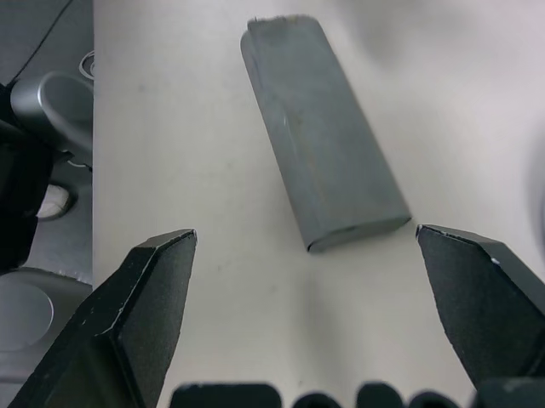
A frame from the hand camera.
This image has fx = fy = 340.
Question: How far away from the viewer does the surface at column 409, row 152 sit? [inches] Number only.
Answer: 8.1

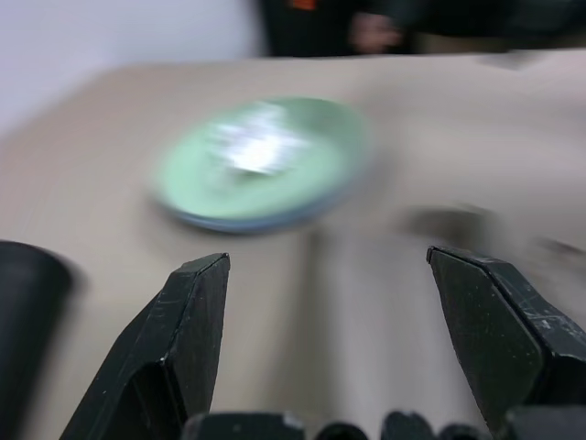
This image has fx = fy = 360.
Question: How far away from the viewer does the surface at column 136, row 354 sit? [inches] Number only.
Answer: 2.4

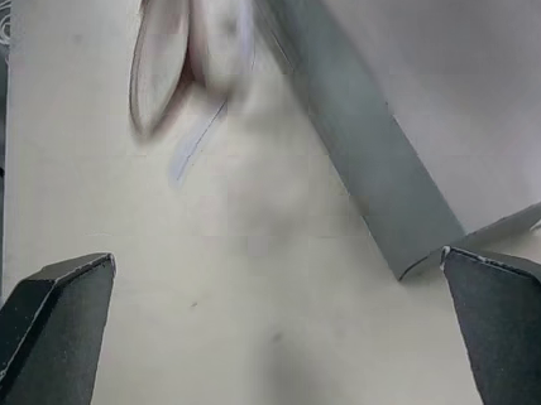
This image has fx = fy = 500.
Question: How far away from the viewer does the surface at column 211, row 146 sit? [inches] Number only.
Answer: 7.8

